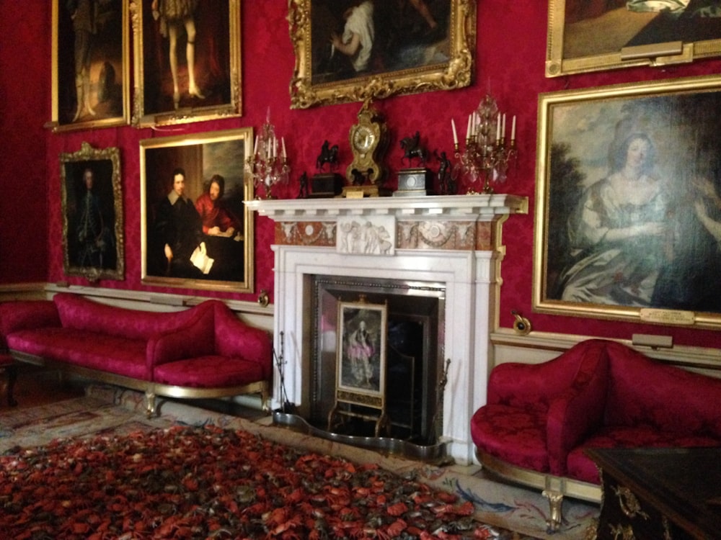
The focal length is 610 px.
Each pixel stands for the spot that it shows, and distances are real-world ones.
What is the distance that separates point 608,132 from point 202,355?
13.6ft

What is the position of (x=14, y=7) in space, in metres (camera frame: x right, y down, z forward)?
(-4.32, -3.28, 7.60)

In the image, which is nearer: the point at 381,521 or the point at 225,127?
the point at 381,521

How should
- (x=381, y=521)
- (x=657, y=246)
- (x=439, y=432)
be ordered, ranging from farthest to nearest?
(x=439, y=432) → (x=657, y=246) → (x=381, y=521)

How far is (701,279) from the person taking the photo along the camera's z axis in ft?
12.7

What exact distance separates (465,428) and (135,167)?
4.89 metres

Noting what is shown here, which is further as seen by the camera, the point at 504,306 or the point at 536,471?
the point at 504,306

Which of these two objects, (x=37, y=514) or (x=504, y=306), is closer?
(x=37, y=514)

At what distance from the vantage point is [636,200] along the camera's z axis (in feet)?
13.3

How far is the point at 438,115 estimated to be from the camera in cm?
488

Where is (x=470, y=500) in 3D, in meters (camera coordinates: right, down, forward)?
(0.70, 1.47, 3.89)

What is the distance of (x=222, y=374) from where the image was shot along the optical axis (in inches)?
213

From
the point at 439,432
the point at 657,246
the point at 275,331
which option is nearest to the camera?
the point at 657,246

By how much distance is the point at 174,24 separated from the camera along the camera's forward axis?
258 inches

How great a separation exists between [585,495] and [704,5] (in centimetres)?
307

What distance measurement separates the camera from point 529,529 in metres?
3.52

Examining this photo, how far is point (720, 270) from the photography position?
12.5 feet

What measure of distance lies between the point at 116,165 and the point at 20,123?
167cm

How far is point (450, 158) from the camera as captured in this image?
15.8 feet

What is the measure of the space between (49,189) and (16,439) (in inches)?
161

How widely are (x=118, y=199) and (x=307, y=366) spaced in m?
3.38

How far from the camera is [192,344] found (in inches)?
232

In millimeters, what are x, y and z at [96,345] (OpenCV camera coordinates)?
(-2759, 787, 6355)
